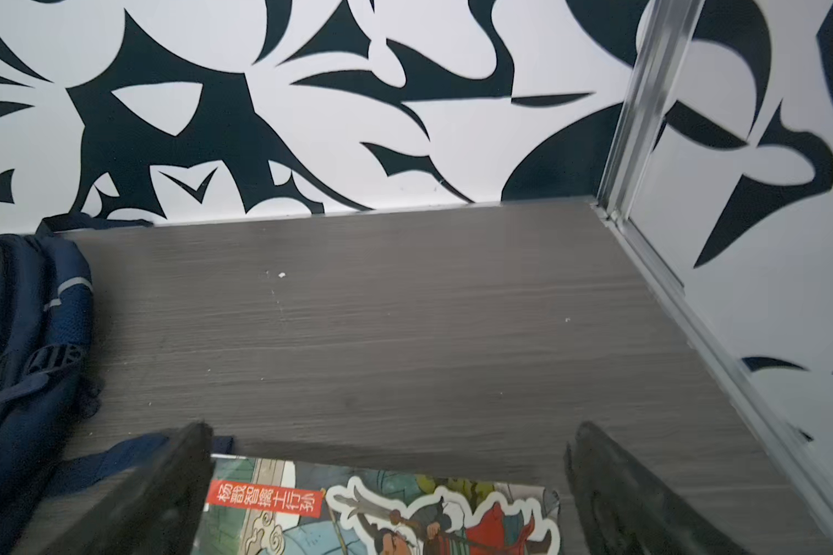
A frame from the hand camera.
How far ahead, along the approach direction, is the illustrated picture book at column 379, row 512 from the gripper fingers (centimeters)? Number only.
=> 6.9
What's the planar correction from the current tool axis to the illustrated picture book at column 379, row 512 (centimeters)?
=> left: 0.7 and down: 16.3
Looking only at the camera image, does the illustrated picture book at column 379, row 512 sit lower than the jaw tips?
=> yes
